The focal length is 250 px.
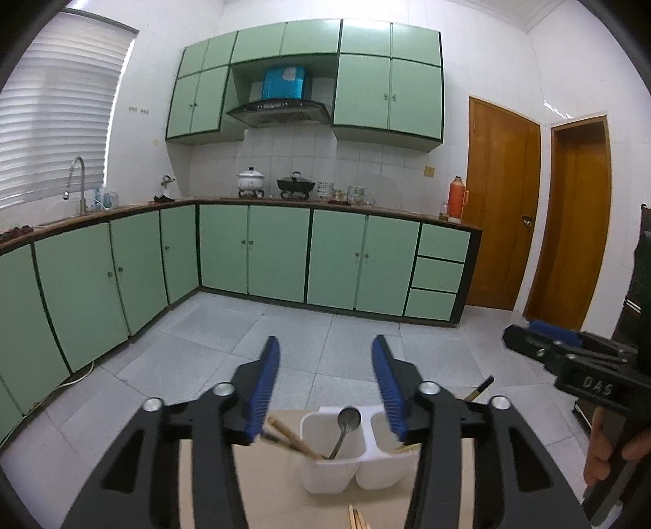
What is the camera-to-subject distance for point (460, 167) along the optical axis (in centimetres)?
181.3

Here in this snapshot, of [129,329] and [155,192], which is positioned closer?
[129,329]

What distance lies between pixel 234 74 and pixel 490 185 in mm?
2484

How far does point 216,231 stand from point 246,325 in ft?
2.533

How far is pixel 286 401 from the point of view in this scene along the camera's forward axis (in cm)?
100.4

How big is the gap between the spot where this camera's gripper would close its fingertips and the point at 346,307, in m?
1.700

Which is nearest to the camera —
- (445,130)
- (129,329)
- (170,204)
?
(129,329)

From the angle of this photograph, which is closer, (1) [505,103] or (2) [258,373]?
(2) [258,373]

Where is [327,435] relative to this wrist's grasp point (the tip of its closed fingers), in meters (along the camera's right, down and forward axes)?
(0.002, 0.160, 0.132)

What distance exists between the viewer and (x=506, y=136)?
1.603 m

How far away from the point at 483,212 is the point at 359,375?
1.812 m

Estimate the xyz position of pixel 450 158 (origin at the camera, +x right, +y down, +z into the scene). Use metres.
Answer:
(1.089, -1.029, 1.808)

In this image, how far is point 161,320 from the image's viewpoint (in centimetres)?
145.6

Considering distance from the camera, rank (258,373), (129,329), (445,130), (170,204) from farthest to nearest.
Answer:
1. (445,130)
2. (170,204)
3. (129,329)
4. (258,373)

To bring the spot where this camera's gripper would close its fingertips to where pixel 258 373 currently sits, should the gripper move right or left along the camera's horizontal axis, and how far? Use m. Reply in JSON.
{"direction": "left", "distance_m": 0.026}

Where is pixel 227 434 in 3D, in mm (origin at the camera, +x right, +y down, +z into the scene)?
(-30, 49, 62)

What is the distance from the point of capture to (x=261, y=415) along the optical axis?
0.077 m

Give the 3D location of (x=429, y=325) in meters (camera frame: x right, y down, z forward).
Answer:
(0.793, 0.374, 1.765)

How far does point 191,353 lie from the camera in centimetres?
120.6

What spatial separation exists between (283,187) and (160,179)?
1202mm

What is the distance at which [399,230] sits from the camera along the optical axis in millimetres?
1569

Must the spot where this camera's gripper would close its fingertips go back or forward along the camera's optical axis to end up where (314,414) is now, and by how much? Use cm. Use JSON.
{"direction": "forward", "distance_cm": 13.2}

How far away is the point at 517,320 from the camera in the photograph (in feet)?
6.235

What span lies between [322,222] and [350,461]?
5.039ft

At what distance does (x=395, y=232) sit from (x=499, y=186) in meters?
1.288

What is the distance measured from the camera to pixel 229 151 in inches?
81.96

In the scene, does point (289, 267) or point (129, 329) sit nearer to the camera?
point (129, 329)
